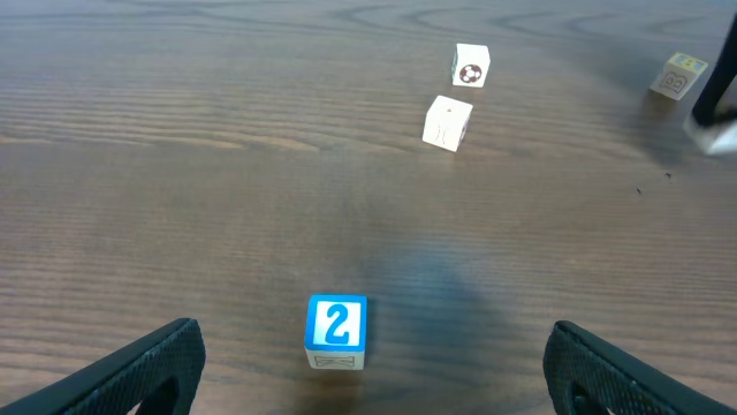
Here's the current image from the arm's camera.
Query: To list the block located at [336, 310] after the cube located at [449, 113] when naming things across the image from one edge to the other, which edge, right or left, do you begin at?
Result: right
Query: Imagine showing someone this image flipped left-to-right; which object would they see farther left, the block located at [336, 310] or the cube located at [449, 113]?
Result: the cube
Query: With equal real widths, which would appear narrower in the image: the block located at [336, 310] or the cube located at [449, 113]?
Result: the cube
